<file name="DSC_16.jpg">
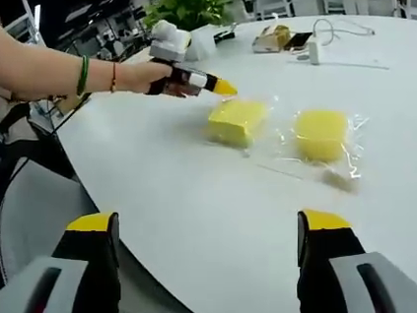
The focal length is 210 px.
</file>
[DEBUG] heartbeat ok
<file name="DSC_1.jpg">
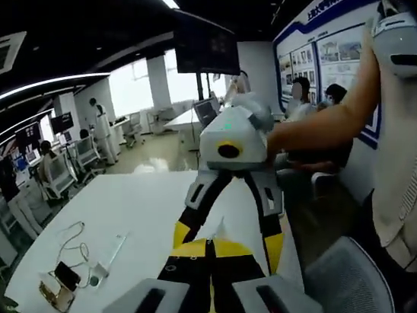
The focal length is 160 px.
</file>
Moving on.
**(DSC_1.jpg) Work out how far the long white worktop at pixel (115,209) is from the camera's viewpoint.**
635 mm

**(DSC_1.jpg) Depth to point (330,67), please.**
1396 mm

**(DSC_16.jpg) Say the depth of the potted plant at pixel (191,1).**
614 mm

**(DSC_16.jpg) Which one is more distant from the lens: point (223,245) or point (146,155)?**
point (146,155)

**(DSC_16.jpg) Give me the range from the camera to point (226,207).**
276 mm

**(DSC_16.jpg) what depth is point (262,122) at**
354 mm

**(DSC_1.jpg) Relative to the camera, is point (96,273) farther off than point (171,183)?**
no

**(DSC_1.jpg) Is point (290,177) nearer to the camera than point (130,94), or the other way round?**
point (290,177)

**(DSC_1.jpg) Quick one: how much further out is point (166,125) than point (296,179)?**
1299 mm

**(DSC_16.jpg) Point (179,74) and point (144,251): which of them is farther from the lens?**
point (179,74)

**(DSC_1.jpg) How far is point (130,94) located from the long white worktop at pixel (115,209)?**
5191 mm

